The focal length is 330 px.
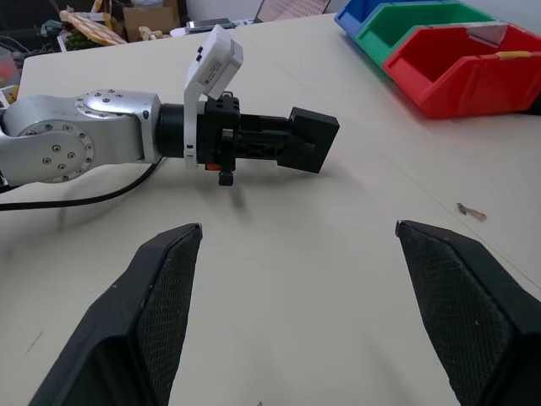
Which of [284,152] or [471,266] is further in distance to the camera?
[284,152]

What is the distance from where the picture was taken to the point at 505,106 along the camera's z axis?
411mm

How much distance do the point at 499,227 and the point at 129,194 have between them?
1.102ft

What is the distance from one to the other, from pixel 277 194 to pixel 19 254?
22.5cm

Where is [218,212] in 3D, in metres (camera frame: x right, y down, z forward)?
(-0.043, 0.009, 0.302)

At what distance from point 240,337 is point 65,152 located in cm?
18.6

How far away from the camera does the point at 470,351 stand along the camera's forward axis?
6.7 cm

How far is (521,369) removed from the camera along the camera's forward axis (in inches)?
2.29

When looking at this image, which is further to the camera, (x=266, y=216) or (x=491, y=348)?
(x=266, y=216)

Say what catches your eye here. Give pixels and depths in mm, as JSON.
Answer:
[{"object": "box", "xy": [308, 140], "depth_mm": 300}]

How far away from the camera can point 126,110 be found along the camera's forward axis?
26.2 centimetres

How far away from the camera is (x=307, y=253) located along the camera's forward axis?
0.270 meters

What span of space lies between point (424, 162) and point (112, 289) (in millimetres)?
362

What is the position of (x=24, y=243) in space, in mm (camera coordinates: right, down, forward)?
(-203, 34, 278)

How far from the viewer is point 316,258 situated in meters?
0.267

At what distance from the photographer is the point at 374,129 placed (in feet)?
1.333

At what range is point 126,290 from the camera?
6.5cm

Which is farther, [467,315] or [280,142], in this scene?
[280,142]
